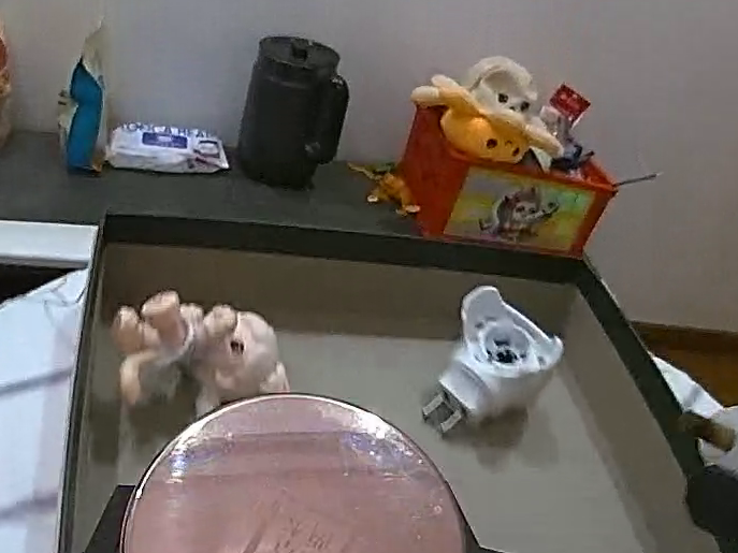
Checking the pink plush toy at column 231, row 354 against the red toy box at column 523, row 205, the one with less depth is the pink plush toy.
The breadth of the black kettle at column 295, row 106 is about 15.8 centimeters.
